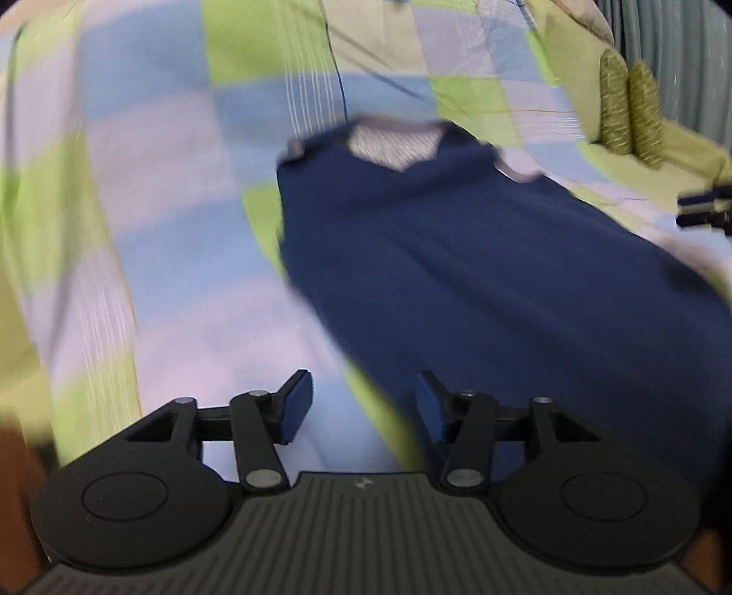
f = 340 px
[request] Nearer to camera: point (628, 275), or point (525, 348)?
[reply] point (525, 348)
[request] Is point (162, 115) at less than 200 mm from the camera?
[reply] no
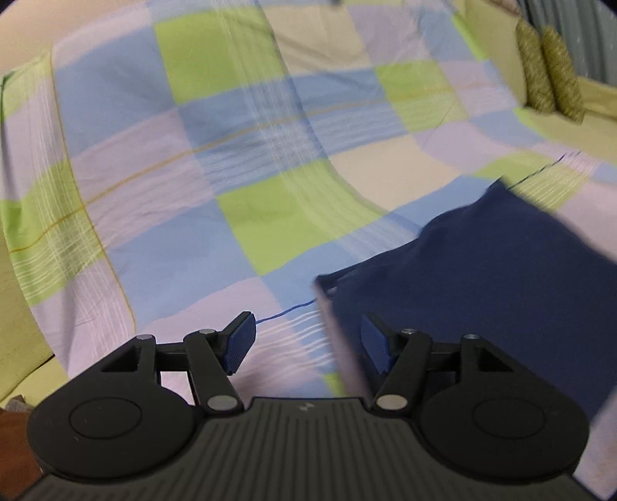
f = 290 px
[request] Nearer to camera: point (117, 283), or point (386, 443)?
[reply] point (386, 443)
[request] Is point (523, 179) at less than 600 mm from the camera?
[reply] yes
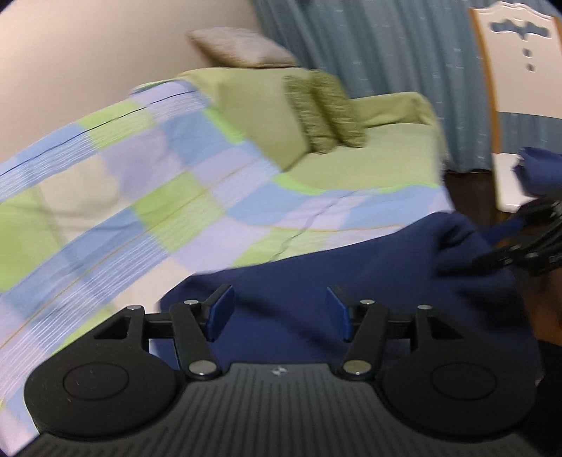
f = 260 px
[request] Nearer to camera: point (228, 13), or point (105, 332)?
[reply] point (105, 332)
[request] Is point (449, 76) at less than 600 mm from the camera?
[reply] no
